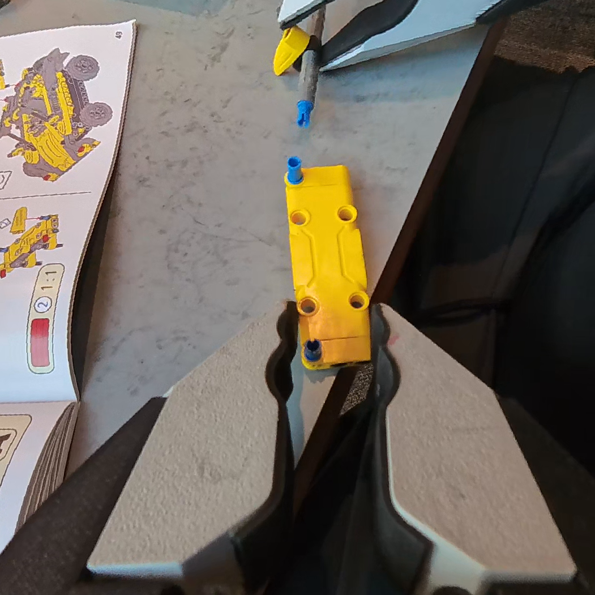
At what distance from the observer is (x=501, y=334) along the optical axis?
8.60 inches

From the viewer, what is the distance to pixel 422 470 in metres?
0.073

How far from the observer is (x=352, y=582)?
131 millimetres

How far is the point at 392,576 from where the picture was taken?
0.071 m

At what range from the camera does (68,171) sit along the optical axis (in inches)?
7.98

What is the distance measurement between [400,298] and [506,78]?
160 millimetres

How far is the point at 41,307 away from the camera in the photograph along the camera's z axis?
16.3 centimetres

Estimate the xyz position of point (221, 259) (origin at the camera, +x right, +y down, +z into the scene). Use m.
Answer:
(-0.027, -0.012, 0.175)

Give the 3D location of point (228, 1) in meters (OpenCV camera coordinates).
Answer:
(-0.030, -0.136, 0.238)

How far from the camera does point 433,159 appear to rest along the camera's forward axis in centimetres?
18.1

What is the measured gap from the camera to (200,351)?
0.160 m

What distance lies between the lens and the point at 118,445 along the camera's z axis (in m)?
0.083

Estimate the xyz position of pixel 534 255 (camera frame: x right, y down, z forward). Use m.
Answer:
(0.124, -0.020, 0.231)
